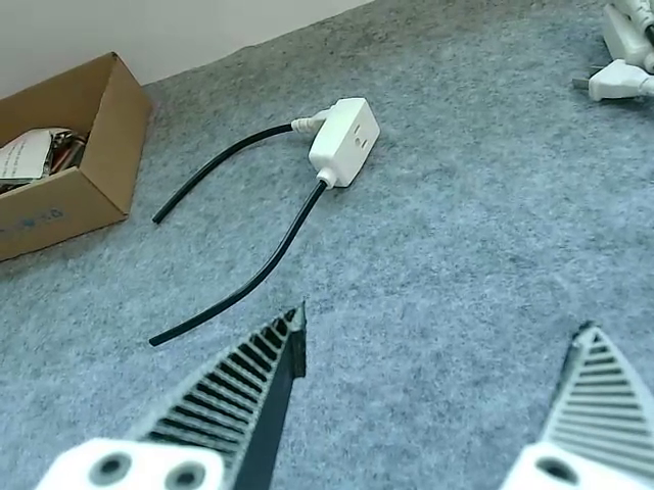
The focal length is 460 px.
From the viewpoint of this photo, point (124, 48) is 509 millimetres away.
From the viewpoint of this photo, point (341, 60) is 442 millimetres away.
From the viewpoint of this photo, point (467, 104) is 336 millimetres away.
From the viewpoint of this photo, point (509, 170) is 286 millimetres away.
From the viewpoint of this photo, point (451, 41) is 399 millimetres away.
